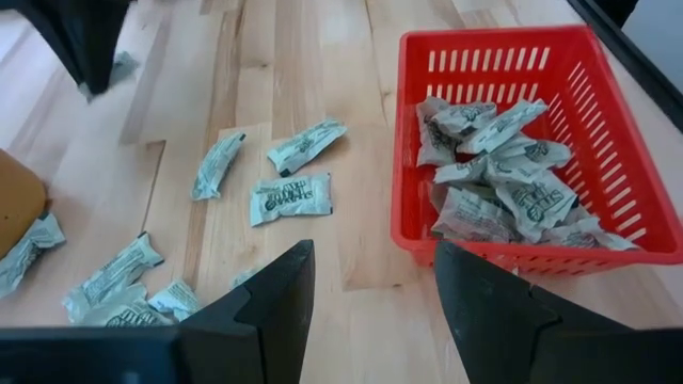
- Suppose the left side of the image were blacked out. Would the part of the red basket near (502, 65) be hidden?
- no
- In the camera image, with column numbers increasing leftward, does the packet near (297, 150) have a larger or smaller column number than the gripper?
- larger
